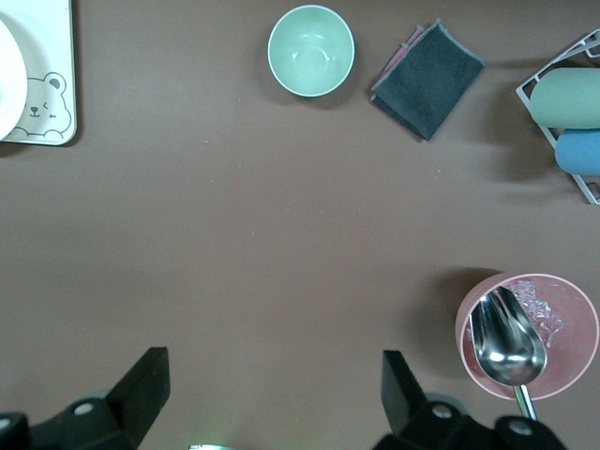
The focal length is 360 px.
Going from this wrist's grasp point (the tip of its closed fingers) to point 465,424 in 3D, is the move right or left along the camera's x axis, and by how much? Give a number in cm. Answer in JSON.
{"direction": "right", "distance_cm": 5.7}

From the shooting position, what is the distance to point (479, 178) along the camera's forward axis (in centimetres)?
57.4

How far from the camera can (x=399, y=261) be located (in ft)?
1.969

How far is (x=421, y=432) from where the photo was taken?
95 mm

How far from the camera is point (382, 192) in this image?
0.582m

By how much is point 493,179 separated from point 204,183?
463mm

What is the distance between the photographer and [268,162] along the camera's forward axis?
1.903 feet

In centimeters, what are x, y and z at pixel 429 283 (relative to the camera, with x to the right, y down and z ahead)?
(21.3, 9.5, 60.5)

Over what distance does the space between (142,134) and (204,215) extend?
0.162m

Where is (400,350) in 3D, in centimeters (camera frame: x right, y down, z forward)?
(17.0, 21.4, 62.5)

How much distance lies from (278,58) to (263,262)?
1.038 feet

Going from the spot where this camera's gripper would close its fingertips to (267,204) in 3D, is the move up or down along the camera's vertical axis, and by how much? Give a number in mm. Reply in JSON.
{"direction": "up", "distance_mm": 95}

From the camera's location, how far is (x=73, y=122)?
572 millimetres

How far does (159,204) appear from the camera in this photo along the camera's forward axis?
59.6 cm

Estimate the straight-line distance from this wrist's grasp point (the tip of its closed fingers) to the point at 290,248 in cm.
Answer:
43.9

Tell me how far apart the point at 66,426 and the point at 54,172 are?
61.8 cm

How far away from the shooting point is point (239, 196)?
0.590 m

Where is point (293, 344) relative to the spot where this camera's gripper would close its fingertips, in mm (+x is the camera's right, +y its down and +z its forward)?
(-4, 145, 466)

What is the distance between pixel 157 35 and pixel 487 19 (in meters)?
0.499

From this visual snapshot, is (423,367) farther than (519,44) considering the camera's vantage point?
Yes

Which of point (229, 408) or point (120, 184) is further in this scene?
point (229, 408)

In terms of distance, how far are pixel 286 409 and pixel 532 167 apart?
583 millimetres

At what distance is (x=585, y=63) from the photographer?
540mm

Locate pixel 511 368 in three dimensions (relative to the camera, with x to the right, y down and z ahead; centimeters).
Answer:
(31.5, 21.5, 54.2)

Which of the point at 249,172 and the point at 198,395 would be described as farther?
the point at 198,395
